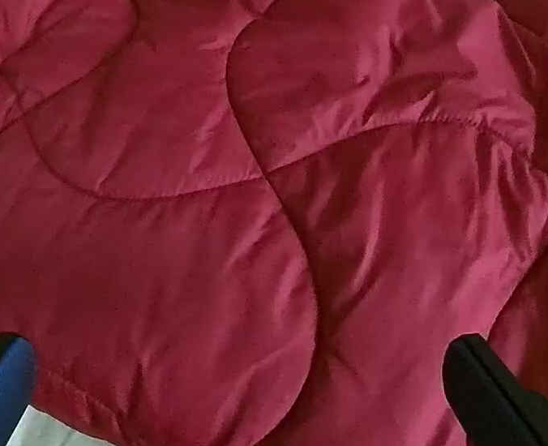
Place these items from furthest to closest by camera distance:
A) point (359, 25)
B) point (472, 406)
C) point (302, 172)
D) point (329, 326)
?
point (359, 25) → point (302, 172) → point (329, 326) → point (472, 406)

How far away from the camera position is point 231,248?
0.593ft

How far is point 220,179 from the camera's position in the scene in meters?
0.197

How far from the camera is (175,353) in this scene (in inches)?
6.48

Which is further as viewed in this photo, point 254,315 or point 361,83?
point 361,83

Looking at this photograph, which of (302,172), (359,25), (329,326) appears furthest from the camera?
(359,25)

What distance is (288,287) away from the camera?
17.4cm

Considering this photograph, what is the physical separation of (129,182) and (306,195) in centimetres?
7.0

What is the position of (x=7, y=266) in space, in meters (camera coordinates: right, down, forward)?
(-0.108, 0.019, 0.184)

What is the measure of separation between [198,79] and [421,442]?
178mm

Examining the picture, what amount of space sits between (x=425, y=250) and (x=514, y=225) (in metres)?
0.045

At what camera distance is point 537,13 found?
0.825 feet

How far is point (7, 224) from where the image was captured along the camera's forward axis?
0.633 feet

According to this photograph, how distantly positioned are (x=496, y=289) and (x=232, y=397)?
0.342ft

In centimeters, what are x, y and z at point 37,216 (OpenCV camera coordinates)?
(-9.8, -0.2, 19.3)

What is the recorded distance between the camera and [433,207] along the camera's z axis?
188 millimetres

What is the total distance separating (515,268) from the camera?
18.3 cm

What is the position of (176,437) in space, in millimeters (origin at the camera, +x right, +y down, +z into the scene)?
(-33, 75, 162)

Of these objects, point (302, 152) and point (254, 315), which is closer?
point (254, 315)

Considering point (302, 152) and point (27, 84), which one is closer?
point (302, 152)

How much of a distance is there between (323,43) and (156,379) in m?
0.168

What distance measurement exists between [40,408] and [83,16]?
0.729 feet

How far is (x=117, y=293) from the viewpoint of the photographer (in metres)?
0.174
